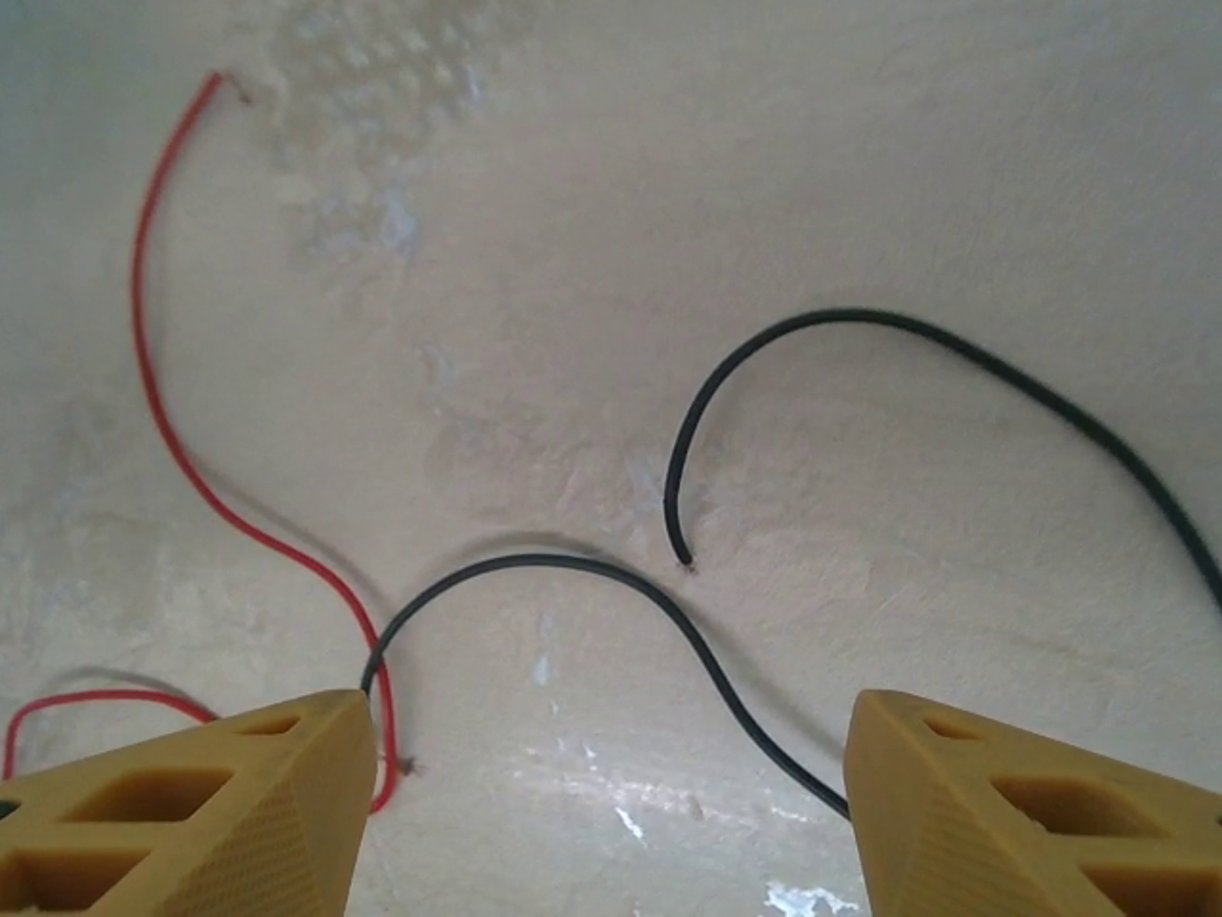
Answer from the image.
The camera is 0.178 m above the table.
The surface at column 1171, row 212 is 0.000 m above the table.
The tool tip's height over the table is 0.091 m.
